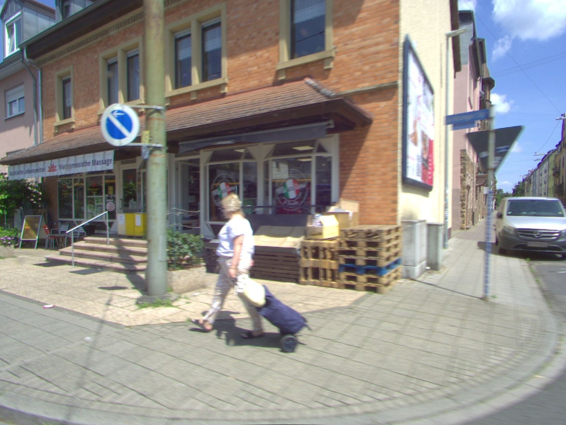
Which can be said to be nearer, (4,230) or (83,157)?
(83,157)

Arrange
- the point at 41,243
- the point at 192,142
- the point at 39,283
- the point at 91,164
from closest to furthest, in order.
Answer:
the point at 39,283
the point at 192,142
the point at 91,164
the point at 41,243

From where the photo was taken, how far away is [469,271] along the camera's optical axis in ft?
26.5

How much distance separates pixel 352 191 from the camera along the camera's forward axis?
7.34 m

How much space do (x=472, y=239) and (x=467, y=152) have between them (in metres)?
7.93

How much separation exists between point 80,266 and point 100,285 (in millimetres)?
2685

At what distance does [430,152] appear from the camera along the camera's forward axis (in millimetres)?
9551

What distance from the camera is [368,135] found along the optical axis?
23.5 ft

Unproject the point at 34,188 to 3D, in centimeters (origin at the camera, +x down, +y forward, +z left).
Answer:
(-96, 1460, 1042)

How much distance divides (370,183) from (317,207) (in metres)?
1.19

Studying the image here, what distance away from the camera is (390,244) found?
6086mm

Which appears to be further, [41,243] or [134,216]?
[41,243]

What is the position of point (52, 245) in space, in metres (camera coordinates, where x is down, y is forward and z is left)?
(1.10, 11.85, 7.87)

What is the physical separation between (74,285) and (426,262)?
7.19 meters

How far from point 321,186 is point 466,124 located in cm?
499

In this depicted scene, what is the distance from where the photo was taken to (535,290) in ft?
21.8

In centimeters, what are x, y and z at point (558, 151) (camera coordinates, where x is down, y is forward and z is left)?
(-1236, 7331, -5803)

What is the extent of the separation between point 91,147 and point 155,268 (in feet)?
19.7

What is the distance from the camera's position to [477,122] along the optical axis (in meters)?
5.62

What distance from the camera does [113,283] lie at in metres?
6.76

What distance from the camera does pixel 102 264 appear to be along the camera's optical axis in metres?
8.31

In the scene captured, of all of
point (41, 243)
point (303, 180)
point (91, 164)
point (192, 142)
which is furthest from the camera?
point (41, 243)

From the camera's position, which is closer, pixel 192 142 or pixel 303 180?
pixel 192 142
